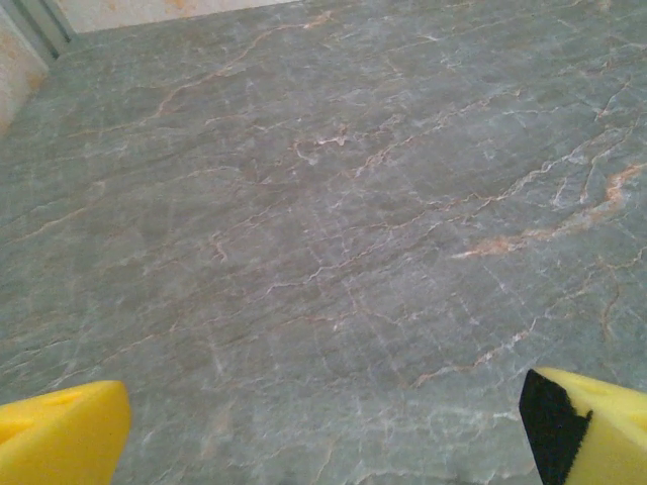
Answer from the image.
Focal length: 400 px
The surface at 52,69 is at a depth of 40.2 centimetres.
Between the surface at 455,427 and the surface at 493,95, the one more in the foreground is the surface at 455,427.
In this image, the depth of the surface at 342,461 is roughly 16.4 centimetres.
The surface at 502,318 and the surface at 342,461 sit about 9.7 centimetres from each other.
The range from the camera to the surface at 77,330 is 22.0 centimetres.
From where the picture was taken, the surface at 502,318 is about 18.7 centimetres away.
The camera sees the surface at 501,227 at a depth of 21.5 centimetres.
